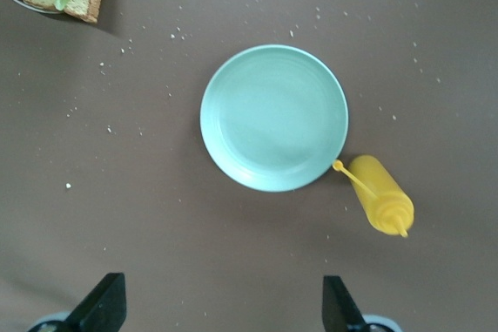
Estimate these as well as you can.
**Question:** x, y, z in meters of the yellow mustard bottle relative to the camera (x right, y down, z forward)?
**Answer:** (0.139, 0.036, 0.351)

